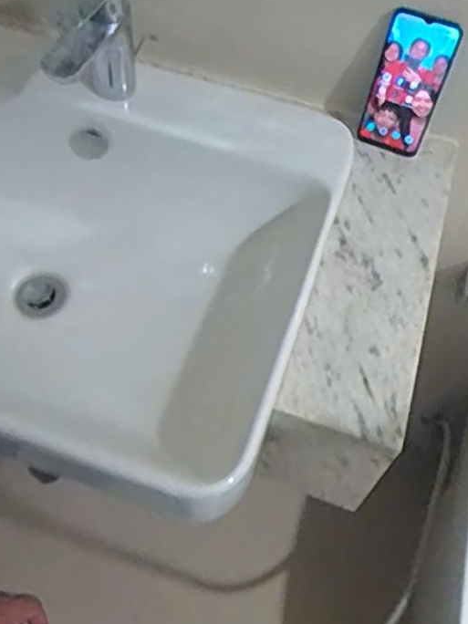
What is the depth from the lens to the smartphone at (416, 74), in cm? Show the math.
Opposite edges: (430, 16), (390, 151)
Real size across the view: about 15.6 cm
Size in the image = sqrt((430 - 390)^2 + (151 - 16)^2) = 141 px
Focal length: about 650 px
Depth = focal length * real size / size in the image = 650 * 15.6 / 141 = 71.9 cm
